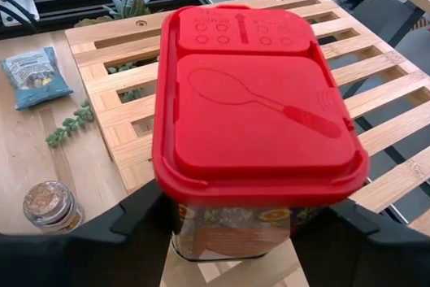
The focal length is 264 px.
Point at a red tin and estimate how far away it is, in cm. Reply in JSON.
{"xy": [259, 133], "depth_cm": 6.3}
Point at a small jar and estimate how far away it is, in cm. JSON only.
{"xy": [52, 206], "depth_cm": 22.8}
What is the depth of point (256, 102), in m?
0.07
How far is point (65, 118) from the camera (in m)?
0.34
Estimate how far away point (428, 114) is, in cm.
18.8
